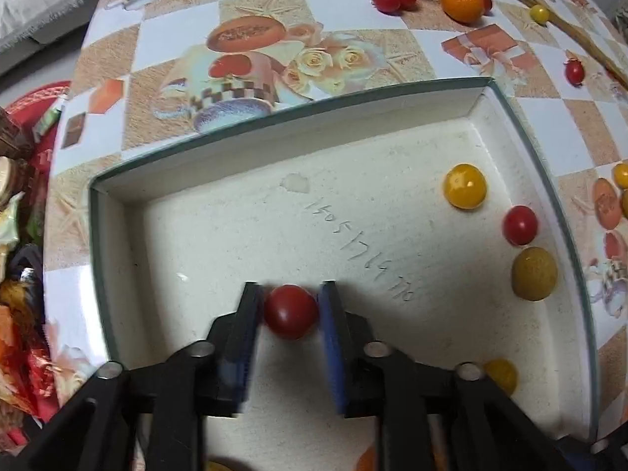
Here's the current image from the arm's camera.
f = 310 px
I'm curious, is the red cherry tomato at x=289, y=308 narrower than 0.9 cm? no
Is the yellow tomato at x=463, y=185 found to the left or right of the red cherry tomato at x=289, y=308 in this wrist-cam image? right
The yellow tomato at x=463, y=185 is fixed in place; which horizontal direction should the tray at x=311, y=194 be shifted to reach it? right
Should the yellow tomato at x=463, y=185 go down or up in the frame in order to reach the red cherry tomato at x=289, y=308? down
